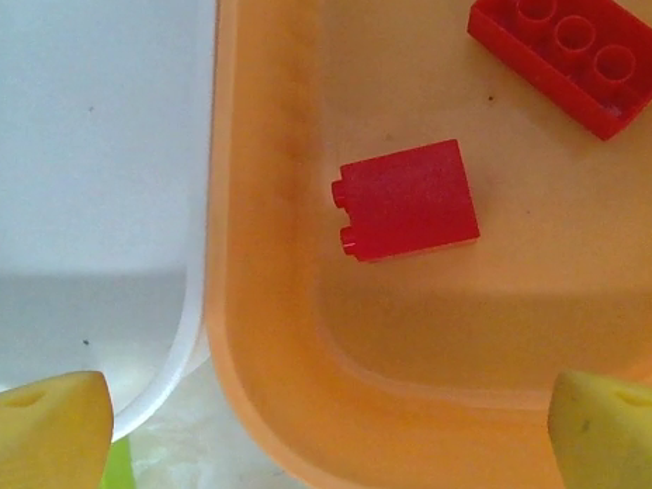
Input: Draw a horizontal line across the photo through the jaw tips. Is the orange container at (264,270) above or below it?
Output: above
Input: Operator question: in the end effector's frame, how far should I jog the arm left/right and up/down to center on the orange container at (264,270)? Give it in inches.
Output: left by 0.8 inches, then down by 1.0 inches
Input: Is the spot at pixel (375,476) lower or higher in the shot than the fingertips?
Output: lower
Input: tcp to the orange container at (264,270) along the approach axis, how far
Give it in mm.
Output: roughly 77 millimetres
